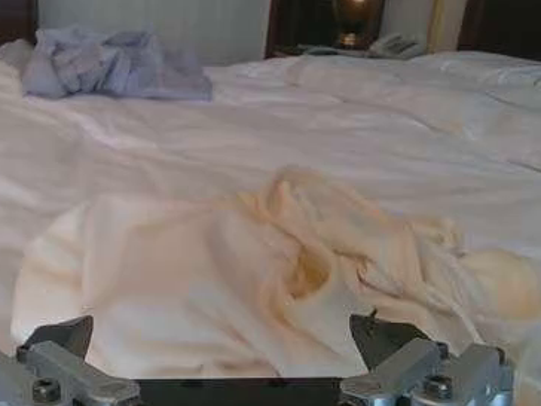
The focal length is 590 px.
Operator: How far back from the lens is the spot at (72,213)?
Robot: approx. 36.5 centimetres
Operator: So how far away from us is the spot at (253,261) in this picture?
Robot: approx. 33.1 centimetres
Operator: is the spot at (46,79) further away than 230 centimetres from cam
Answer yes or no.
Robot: no
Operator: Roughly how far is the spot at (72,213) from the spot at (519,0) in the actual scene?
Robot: approx. 225.3 centimetres
